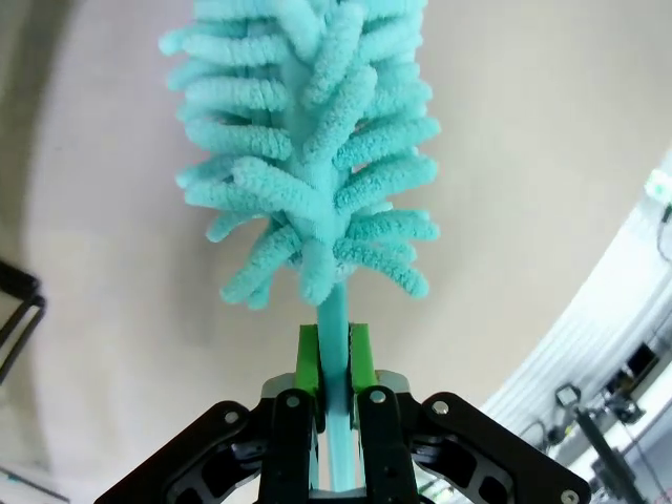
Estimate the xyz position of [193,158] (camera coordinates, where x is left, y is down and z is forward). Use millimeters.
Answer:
(76, -53, 189)

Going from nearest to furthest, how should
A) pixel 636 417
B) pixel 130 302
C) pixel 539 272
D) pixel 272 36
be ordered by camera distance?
pixel 272 36, pixel 130 302, pixel 539 272, pixel 636 417

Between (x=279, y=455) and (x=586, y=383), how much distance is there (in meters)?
0.758

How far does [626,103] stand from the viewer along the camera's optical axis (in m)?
0.200

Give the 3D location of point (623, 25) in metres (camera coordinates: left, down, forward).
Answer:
(-0.196, -0.158, 0.170)

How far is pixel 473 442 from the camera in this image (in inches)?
3.50

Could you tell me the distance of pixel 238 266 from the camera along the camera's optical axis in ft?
0.740

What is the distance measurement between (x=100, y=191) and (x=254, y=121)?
5.32 inches

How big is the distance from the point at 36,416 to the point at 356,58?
0.415m

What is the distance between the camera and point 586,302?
1.619ft

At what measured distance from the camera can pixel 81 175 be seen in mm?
182

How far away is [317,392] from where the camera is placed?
114 millimetres

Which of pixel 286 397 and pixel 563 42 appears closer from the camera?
pixel 286 397

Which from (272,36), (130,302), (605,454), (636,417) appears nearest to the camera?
(272,36)

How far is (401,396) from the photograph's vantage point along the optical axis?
11.0cm

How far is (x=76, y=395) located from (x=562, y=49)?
0.450 m

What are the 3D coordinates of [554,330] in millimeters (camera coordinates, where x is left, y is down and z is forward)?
(-333, 111, 510)

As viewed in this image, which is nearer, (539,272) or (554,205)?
(554,205)

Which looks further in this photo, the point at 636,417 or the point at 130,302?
the point at 636,417

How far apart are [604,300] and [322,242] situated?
0.582 meters

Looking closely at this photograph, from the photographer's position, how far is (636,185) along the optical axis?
9.31 inches

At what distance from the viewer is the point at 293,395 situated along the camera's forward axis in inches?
4.24

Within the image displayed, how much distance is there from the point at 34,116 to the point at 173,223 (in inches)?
4.38
